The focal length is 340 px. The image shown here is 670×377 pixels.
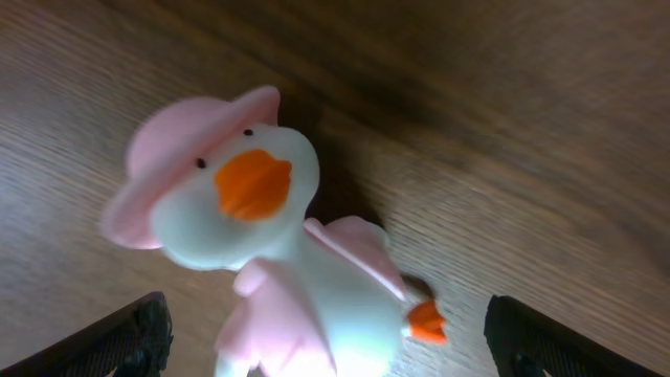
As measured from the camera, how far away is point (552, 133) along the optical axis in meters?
0.13

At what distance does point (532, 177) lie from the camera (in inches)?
5.10

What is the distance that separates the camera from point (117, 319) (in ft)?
0.24

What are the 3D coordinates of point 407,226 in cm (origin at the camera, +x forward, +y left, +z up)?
(13.5, -3.0, -1.6)

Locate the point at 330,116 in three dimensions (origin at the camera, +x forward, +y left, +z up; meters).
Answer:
(0.127, 0.001, 0.026)

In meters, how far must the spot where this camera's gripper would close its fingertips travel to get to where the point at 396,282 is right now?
0.02

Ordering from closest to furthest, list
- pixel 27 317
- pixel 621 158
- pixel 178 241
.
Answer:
1. pixel 178 241
2. pixel 621 158
3. pixel 27 317

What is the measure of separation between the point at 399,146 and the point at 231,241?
73 mm

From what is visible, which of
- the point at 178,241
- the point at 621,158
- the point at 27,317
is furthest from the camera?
the point at 27,317

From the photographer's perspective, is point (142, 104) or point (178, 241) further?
point (142, 104)

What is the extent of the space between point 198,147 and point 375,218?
7.4 centimetres

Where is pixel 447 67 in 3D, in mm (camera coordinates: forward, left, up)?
(123, -42, 43)

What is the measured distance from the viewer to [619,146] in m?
0.13

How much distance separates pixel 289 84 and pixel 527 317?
103 mm

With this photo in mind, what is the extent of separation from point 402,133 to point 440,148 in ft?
0.05

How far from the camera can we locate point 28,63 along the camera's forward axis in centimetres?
12.7

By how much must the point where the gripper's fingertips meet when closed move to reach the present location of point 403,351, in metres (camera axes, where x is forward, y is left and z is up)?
(0.050, -0.031, -0.036)

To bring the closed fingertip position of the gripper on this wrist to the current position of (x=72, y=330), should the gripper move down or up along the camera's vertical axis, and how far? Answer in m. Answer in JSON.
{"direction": "down", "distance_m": 0.028}

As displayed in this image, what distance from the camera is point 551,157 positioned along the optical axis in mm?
128

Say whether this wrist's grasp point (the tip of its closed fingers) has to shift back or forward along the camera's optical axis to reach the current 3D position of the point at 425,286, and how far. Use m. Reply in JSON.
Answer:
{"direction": "forward", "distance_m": 0.045}

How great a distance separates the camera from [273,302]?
0.297ft

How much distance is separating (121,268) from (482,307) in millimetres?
152

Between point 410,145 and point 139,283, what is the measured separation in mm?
126

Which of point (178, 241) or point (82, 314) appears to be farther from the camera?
point (82, 314)

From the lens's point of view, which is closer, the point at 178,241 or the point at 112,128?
the point at 178,241

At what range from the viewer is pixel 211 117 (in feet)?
0.30

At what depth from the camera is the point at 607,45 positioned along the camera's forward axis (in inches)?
4.71
